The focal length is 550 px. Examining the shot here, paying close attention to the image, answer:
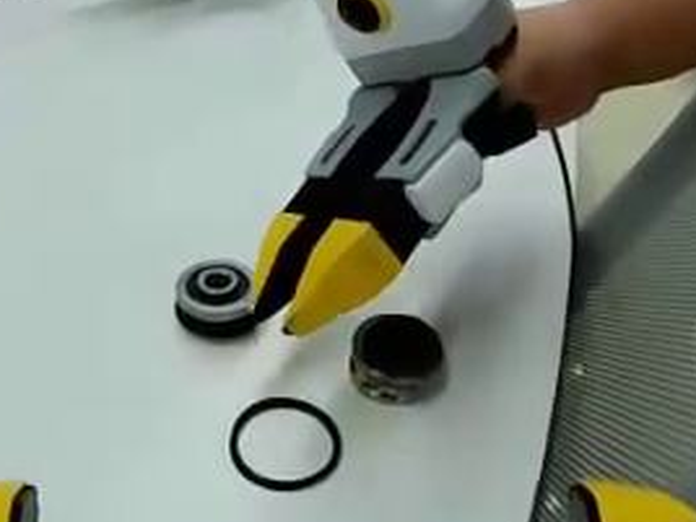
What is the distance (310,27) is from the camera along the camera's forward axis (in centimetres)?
73.3

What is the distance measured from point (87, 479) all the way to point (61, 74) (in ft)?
1.65

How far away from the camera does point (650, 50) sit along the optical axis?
255 millimetres

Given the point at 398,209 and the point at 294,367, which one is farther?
the point at 294,367

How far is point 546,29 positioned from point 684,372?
18.0cm

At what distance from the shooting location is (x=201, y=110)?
47.0 centimetres

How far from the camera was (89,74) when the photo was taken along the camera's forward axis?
537mm

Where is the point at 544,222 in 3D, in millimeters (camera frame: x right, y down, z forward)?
(139, -27, 374)

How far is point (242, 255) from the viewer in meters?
0.31

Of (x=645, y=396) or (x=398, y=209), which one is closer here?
(x=398, y=209)

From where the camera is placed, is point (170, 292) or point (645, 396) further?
point (170, 292)

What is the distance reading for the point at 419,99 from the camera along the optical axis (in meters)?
0.25

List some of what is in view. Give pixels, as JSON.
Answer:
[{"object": "loose black rubber ring", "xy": [289, 445]}]

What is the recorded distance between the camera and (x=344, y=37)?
239mm

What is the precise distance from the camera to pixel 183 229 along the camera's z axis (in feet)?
1.07

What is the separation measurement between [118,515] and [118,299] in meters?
0.12

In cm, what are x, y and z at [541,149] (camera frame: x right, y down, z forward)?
(17.6, -10.0, 47.3)

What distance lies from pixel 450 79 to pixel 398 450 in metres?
0.16
